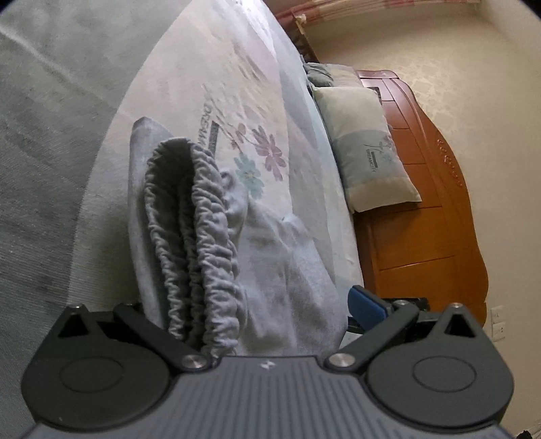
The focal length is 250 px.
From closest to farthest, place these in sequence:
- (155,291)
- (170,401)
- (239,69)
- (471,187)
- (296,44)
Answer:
(170,401) < (155,291) < (239,69) < (471,187) < (296,44)

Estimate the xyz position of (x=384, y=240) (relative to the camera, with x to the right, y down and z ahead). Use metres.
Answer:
(0.518, 0.050, 1.036)

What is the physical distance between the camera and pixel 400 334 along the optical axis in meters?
0.07

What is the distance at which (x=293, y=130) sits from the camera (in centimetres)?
57.6

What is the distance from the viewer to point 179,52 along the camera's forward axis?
233 millimetres

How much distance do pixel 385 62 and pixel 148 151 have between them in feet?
7.07

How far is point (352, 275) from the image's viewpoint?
0.80 metres

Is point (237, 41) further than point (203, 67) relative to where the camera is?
Yes

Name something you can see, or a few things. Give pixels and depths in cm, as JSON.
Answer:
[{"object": "gathered elastic waistband", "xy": [200, 243], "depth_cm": 10.6}]

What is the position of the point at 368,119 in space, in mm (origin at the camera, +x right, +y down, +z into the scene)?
(459, -500, 1012)

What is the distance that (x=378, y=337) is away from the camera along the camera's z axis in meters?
0.07

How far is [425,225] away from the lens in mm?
1002

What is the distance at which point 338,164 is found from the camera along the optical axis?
1.04m

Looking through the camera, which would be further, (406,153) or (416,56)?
(416,56)

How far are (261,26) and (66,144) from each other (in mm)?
792

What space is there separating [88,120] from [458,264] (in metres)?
1.27

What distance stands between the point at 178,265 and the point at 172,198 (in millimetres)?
32

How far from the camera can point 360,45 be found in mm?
1694
